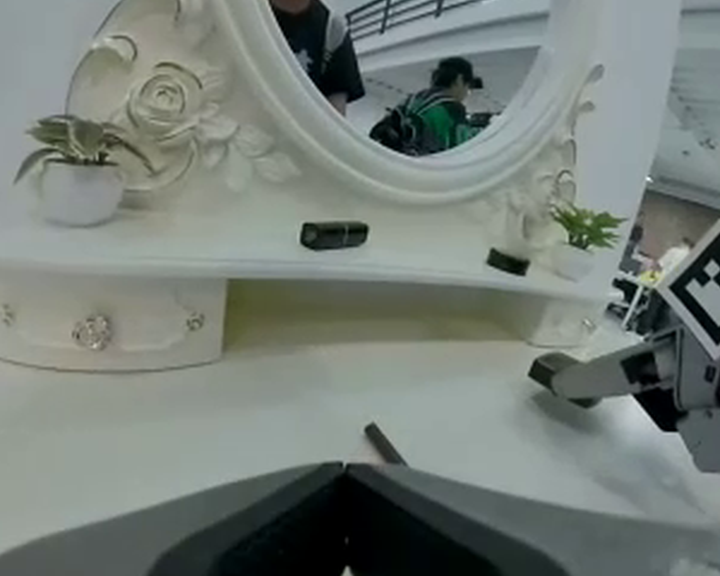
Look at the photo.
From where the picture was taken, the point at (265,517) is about 2.8 inches away.
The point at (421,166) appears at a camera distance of 15.3 inches.
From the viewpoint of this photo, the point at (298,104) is 12.0 inches away.
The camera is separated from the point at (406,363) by 13.5 inches.
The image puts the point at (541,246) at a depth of 20.2 inches.
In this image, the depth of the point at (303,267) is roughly 10.1 inches.
